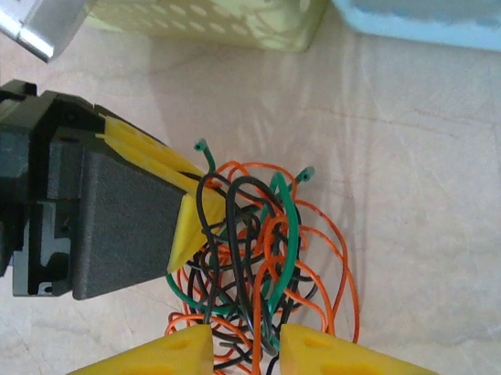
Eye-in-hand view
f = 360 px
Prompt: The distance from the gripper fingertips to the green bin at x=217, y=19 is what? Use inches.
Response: 5.9

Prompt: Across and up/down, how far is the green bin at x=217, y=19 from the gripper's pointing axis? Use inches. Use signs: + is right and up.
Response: (-0.5, 3.1)

